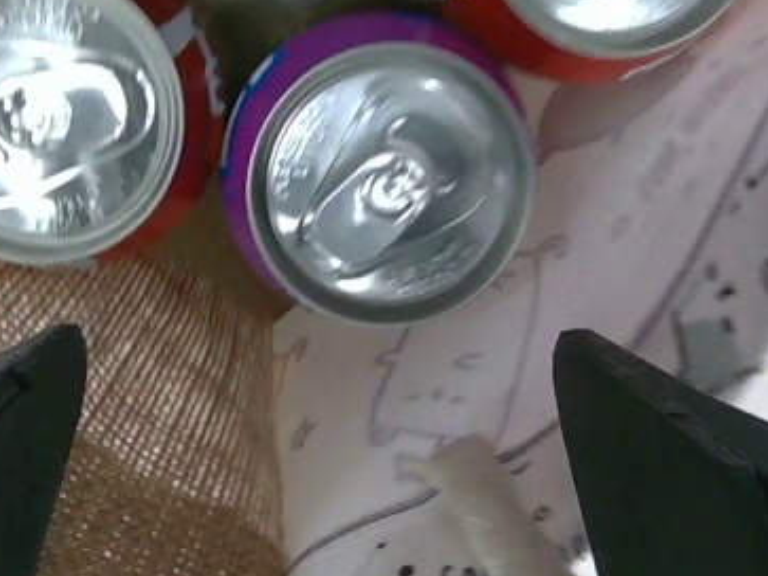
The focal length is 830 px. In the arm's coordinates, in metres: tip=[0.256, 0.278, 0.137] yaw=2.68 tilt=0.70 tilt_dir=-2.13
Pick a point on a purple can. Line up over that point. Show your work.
Purple can: pixel (379, 147)
Going straight down, the gripper lands at: (314, 304)
Offset right in the picture: about 0.012 m
Offset up in the picture: about 0.032 m
Picture right, in the arm's axes = (cos(yaw), sin(yaw)) = (cos(2.68), sin(2.68)) = (-0.895, 0.445)
Picture up, in the arm's axes = (-sin(yaw), cos(yaw)) = (-0.445, -0.895)
Move = offset right * picture right + offset up * picture up = 0.012 * (-0.895, 0.445) + 0.032 * (-0.445, -0.895) = (-0.025, -0.023) m
Target = tip + move = (0.256, 0.278) + (-0.025, -0.023) = (0.231, 0.255) m
Length of the move = sqrt((-0.025)^2 + (-0.023)^2) = 0.034 m
Lined up already (within 0.02 m)? 0.034 >= 0.02, so no
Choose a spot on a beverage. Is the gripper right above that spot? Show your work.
Beverage: pixel (51, 98)
Going straight down, the gripper lands at: (314, 304)
Offset right in the picture: about -0.047 m
Offset up in the picture: about 0.041 m
Picture right, in the arm's axes = (cos(yaw), sin(yaw)) = (cos(2.68), sin(2.68)) = (-0.895, 0.445)
Picture up, in the arm's axes = (-sin(yaw), cos(yaw)) = (-0.445, -0.895)
Move = offset right * picture right + offset up * picture up = -0.047 * (-0.895, 0.445) + 0.041 * (-0.445, -0.895) = (0.024, -0.058) m
Target = tip + move = (0.256, 0.278) + (0.024, -0.058) = (0.280, 0.220) m
Length of the move = sqrt(0.024^2 + (-0.058)^2) = 0.063 m
Lined up (within 0.02 m)? 0.063 >= 0.02, so no
